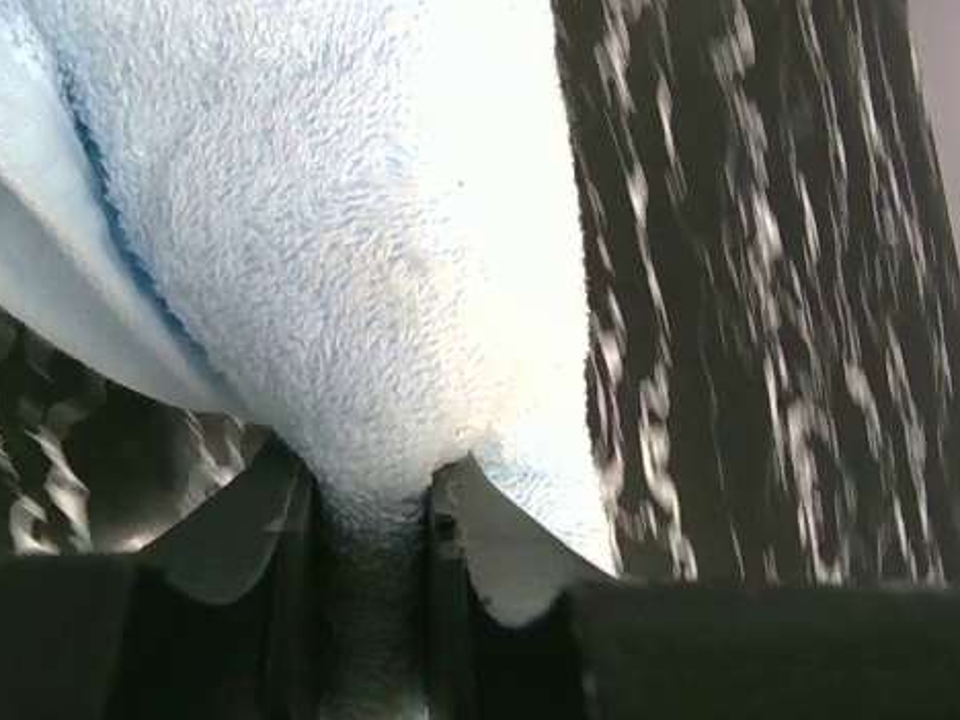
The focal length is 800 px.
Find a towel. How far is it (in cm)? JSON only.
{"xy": [243, 70], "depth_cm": 10.7}
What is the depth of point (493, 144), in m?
0.12
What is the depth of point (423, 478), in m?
0.12
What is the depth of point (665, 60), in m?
0.54
